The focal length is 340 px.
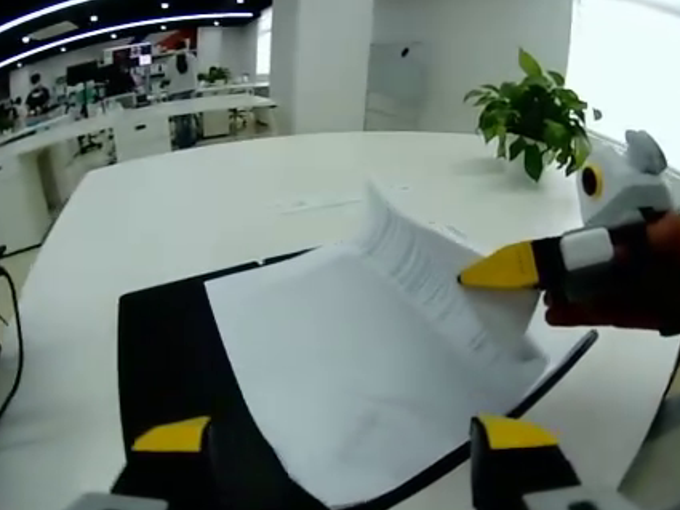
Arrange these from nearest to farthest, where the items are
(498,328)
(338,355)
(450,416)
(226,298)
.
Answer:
(498,328), (450,416), (338,355), (226,298)

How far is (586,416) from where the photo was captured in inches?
8.90

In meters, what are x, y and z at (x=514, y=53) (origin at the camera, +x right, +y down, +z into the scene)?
(1.372, -1.619, 2.067)

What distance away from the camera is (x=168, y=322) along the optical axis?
31.6cm

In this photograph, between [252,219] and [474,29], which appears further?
[474,29]

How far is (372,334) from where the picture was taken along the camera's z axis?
0.312 metres

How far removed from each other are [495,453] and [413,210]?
54.2cm

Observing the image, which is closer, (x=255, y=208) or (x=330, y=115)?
(x=255, y=208)

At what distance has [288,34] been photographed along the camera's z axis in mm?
2450

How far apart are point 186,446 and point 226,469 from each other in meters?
0.152

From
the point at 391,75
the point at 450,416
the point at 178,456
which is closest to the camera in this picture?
the point at 178,456

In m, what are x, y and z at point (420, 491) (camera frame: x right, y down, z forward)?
(0.055, 0.163, 0.186)

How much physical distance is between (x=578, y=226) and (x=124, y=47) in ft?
17.521

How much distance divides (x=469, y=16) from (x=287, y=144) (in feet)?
8.260

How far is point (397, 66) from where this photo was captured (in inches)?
122.13

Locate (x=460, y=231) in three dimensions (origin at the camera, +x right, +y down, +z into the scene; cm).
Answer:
(20.0, -4.1, 53.7)

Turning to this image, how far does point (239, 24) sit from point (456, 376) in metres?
7.867

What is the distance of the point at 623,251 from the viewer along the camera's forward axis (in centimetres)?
15.2

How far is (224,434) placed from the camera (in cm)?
21.8

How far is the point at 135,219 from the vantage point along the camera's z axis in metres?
0.521

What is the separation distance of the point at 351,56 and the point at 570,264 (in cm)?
310.6

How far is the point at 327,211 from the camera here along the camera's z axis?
56.4cm
